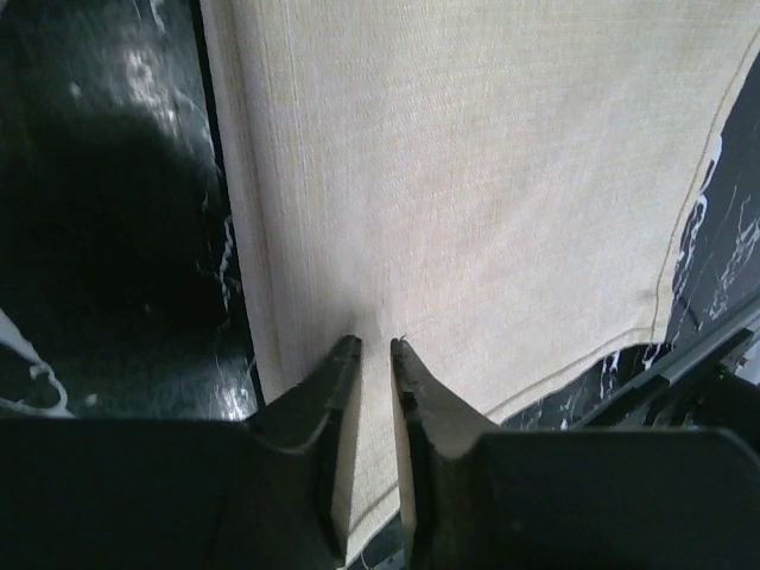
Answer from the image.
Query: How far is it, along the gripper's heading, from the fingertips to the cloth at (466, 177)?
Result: Approximately 4.5 centimeters
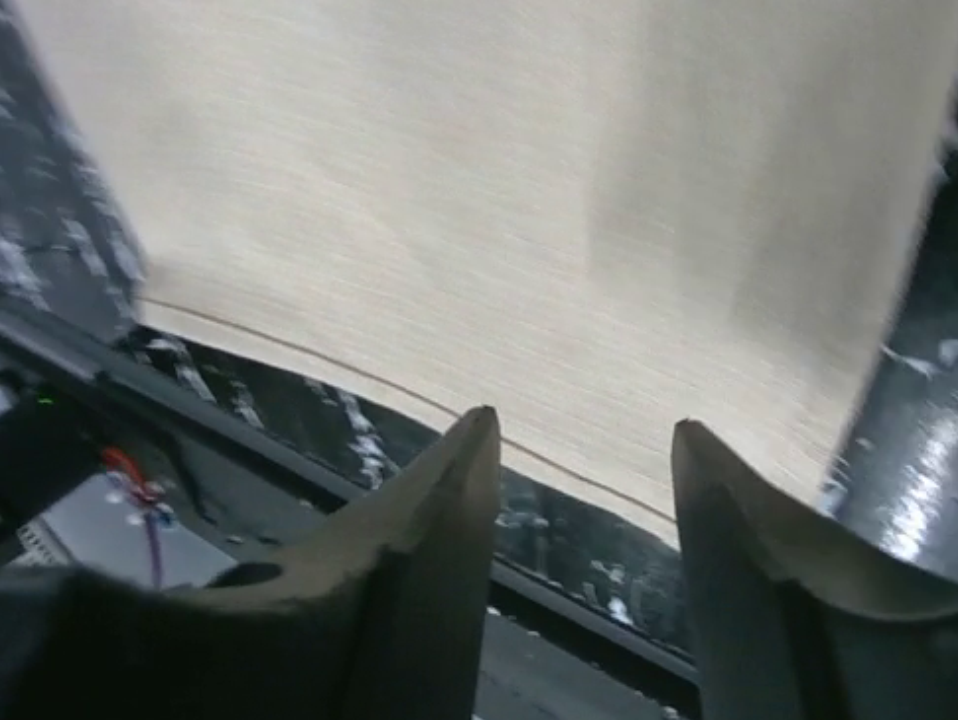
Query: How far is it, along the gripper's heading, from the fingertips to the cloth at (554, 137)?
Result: Approximately 5.7 centimeters
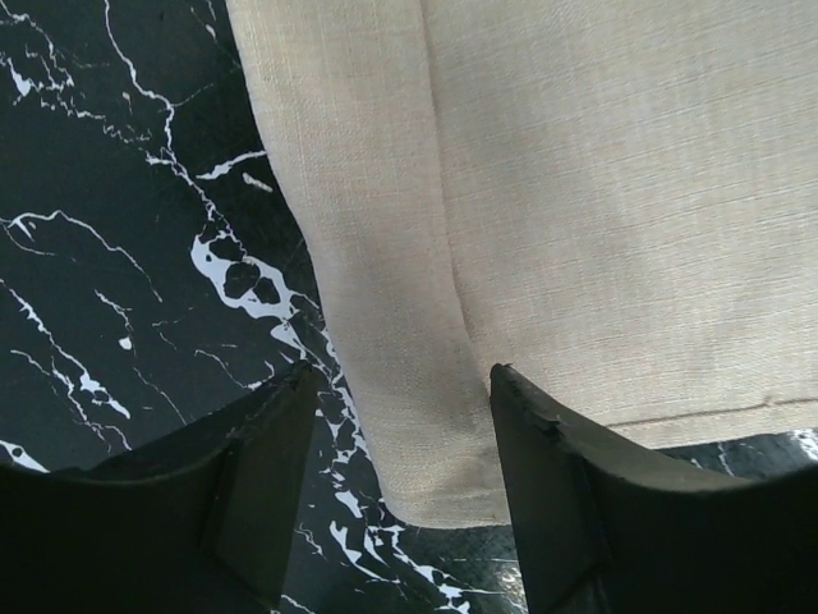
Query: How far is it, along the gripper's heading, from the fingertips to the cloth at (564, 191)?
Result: Approximately 4.0 centimeters
